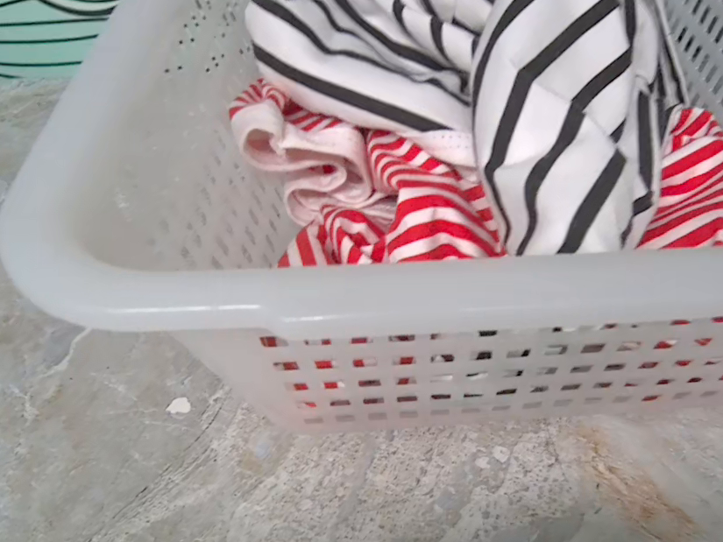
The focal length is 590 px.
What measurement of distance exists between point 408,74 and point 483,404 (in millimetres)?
122

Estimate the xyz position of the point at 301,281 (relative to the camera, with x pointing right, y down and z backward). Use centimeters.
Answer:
(-1.2, 0.3, -13.2)

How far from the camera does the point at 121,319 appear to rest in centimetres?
13.1

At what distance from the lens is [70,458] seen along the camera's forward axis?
0.719ft

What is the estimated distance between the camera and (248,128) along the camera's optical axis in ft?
0.815

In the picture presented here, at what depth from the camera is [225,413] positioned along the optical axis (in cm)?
22.7

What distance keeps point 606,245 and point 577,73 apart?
0.058 m

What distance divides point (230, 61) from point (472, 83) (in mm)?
109

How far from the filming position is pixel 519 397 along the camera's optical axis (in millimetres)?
190

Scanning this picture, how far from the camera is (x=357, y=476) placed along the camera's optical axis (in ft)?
0.668

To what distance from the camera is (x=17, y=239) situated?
146 mm

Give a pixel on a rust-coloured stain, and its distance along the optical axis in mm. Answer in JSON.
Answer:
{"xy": [637, 487], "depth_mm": 191}

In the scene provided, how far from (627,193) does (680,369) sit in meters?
0.057

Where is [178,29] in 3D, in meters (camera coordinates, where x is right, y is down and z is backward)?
(-0.062, -0.078, -0.229)

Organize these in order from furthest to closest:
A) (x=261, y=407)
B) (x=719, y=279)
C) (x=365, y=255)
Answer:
(x=365, y=255)
(x=261, y=407)
(x=719, y=279)

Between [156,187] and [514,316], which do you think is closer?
[514,316]

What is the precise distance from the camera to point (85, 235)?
0.509ft
